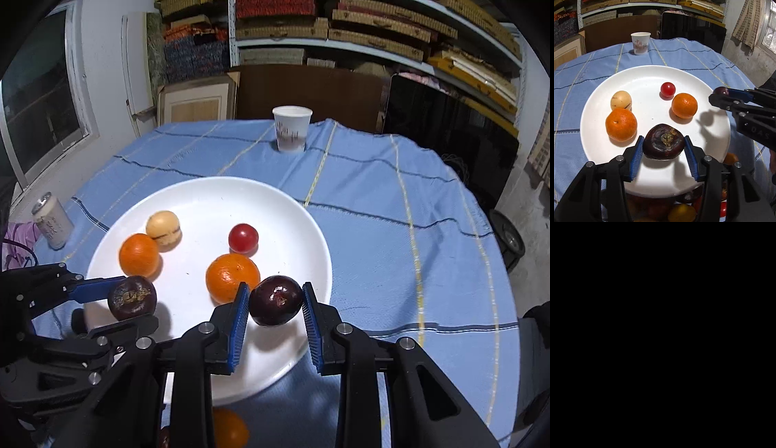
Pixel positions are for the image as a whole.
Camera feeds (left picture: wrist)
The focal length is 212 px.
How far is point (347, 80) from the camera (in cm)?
87.3
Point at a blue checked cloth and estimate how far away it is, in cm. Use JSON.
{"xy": [378, 214], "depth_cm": 27.6}
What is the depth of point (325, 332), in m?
0.077
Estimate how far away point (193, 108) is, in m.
1.130
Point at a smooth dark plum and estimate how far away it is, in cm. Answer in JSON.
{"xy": [275, 299], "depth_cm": 10.6}
